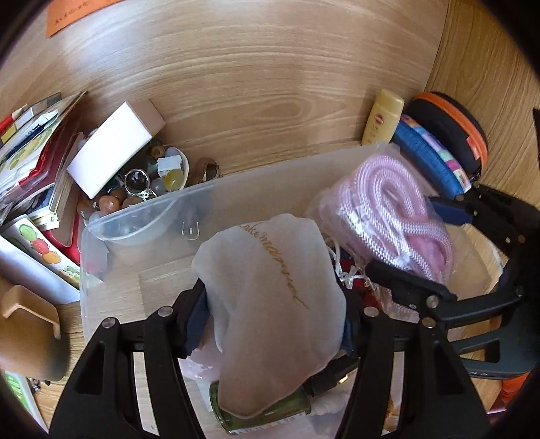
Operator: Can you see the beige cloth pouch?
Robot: Yep.
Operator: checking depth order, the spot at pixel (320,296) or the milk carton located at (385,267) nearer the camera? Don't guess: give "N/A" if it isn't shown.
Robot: N/A
